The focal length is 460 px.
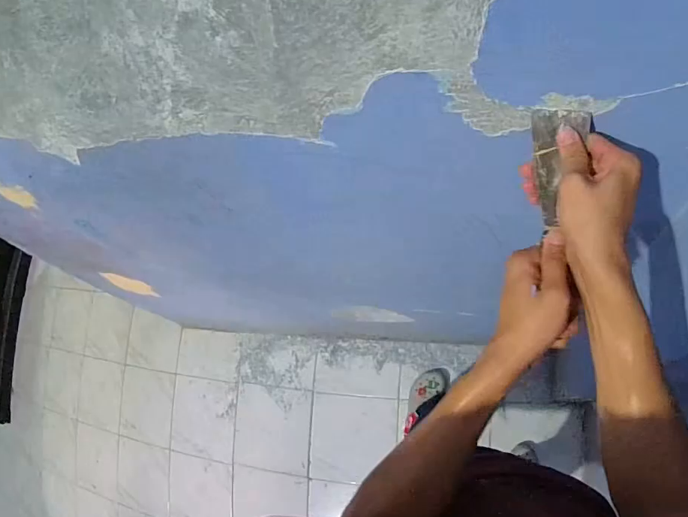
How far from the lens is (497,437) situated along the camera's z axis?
1.329m

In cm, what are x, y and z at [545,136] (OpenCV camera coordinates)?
(16.4, -10.4, 35.1)

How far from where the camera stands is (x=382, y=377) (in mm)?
1531

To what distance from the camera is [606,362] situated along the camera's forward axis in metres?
0.323

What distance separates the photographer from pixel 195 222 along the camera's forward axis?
709 mm

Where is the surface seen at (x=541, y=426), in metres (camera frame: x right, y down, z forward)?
(0.595, 0.536, 1.283)

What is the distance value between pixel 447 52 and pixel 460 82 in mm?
36

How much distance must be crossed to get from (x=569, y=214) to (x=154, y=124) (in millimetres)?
418

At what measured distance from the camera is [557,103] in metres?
0.332

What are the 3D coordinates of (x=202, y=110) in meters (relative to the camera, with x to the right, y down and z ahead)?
(-0.145, -0.140, 0.424)

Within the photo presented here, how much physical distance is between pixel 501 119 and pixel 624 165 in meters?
0.114

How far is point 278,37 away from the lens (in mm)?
321

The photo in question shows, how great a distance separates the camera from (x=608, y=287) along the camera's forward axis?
1.017 feet

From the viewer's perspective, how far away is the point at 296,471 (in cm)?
147.8

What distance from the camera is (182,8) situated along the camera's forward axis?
297 millimetres

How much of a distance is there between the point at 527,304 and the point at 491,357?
57 mm
